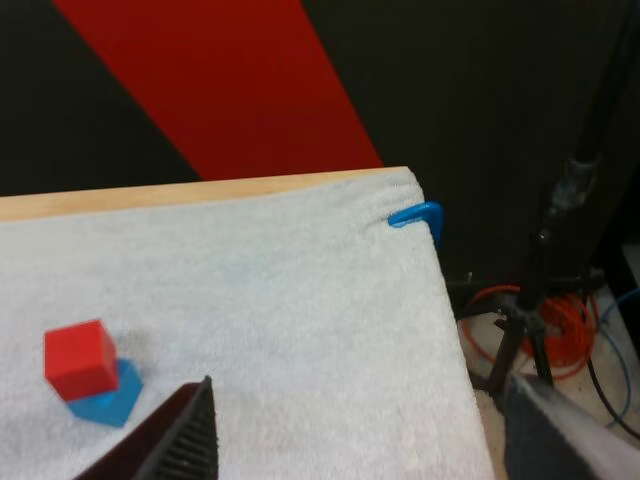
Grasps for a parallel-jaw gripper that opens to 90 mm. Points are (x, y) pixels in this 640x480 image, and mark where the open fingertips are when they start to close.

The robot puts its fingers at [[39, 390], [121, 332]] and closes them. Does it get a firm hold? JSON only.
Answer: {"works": true}

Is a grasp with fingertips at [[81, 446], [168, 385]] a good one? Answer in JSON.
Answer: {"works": false, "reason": "misses"}

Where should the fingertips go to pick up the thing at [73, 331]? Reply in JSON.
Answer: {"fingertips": [[41, 398], [131, 342]]}

